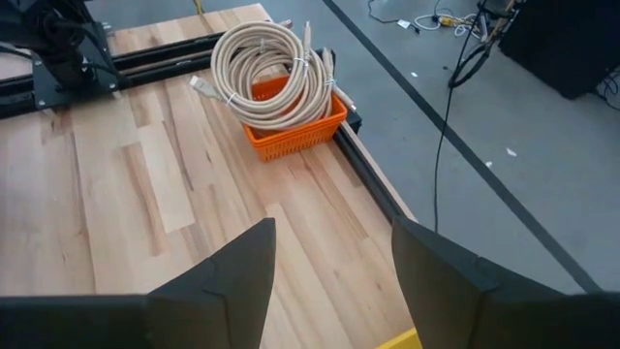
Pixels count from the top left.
Q: How far is the orange basket at pixel [298, 141] displaced sideways from the gripper fingers?
A: left 2.6 cm
Q: Guess how far the orange basket at pixel [298, 141] is from the lens.
A: roughly 48.2 cm
